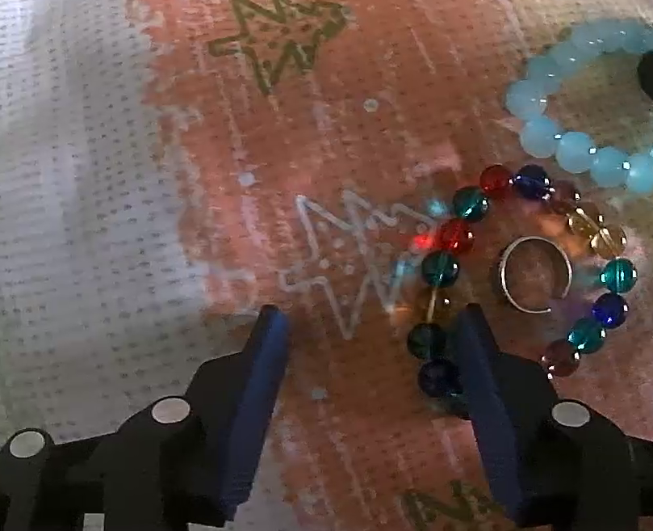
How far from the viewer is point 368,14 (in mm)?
133

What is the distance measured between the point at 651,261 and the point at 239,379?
0.369 ft

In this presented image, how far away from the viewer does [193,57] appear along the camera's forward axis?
13.3cm

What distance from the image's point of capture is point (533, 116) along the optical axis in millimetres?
127

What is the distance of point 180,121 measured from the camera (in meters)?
0.130

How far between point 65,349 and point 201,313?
0.132 ft

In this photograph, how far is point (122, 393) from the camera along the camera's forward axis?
0.383 ft

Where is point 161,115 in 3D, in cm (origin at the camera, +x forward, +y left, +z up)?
(13.0, 4.7, 4.1)

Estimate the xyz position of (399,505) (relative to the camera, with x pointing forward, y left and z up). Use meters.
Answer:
(0.113, -0.017, -0.061)

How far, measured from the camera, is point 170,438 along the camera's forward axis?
7.5 cm

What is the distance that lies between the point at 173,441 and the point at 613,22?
0.562 feet

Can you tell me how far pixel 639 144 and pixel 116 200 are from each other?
15.2cm

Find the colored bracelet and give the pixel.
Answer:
[446,268]

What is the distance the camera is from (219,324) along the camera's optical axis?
0.120 meters

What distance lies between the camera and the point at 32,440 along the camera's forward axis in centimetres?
7.2
